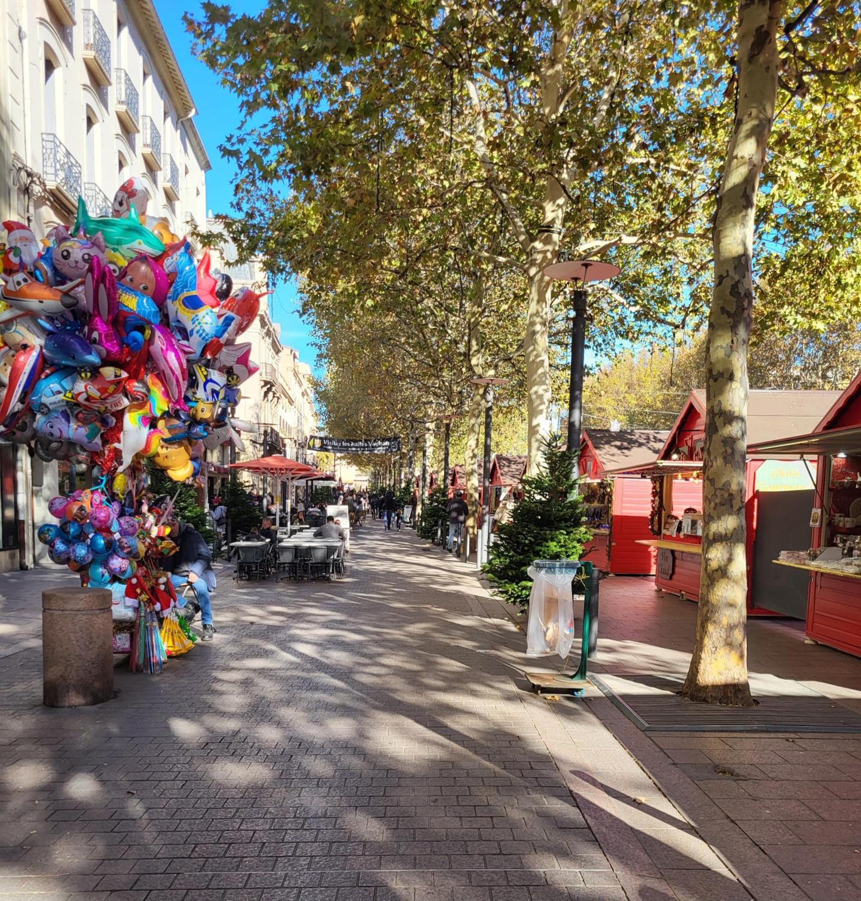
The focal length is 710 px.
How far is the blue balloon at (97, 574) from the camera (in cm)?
763.5
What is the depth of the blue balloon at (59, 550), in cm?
746.1
